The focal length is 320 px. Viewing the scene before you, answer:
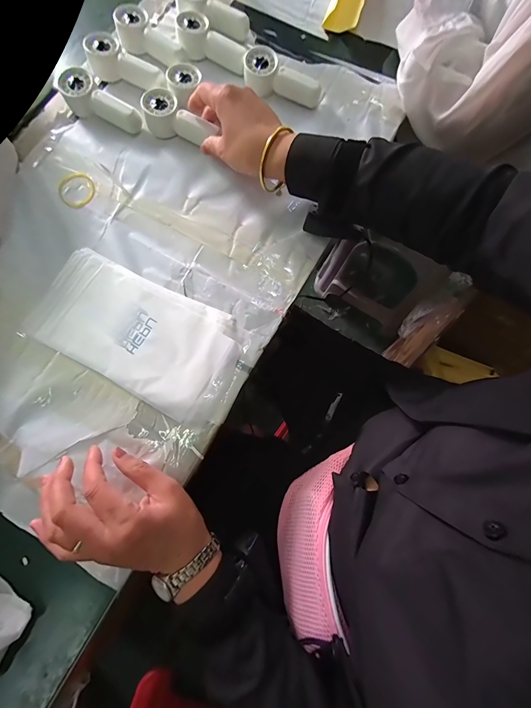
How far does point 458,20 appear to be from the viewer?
1.332 ft

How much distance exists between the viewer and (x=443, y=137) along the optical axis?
0.456 meters

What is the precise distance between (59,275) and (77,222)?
7.7 centimetres

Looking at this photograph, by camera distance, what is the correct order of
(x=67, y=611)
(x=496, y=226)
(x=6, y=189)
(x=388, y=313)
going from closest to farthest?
(x=496, y=226)
(x=67, y=611)
(x=6, y=189)
(x=388, y=313)

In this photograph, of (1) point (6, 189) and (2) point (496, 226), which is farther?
(1) point (6, 189)

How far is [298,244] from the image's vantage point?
16.04 inches

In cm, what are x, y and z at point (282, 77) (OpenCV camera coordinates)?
(2.4, -38.1, 43.7)

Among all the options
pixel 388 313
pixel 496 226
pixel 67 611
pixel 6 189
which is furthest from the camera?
pixel 388 313

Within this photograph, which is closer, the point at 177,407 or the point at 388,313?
the point at 177,407

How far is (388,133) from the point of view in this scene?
17.57 inches

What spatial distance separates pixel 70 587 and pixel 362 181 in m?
0.492

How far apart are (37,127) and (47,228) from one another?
6.45 inches

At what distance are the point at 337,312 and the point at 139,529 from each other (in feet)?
3.319

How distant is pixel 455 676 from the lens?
5.71 inches

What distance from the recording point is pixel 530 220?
0.239 meters

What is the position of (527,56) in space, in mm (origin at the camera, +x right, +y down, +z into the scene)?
(277, -316, 336)

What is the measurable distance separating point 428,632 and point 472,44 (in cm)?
62.0

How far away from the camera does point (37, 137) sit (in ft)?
1.437

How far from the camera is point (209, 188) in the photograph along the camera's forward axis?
0.424 meters

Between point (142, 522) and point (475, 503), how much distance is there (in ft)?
0.833

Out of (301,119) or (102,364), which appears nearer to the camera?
(102,364)

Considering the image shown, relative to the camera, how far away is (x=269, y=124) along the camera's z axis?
336 millimetres

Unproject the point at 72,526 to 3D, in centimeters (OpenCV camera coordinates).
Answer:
(-16.2, 14.5, 26.6)
